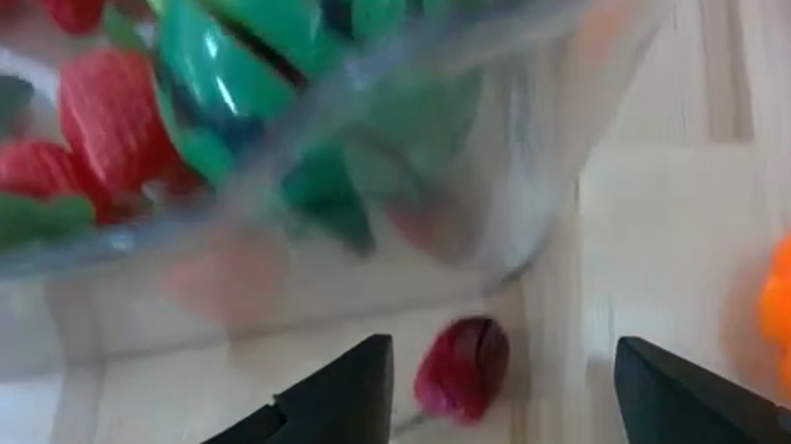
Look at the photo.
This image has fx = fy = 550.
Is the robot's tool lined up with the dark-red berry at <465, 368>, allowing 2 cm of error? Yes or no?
Yes.

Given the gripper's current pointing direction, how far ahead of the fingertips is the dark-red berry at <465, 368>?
Still 0.6 cm.

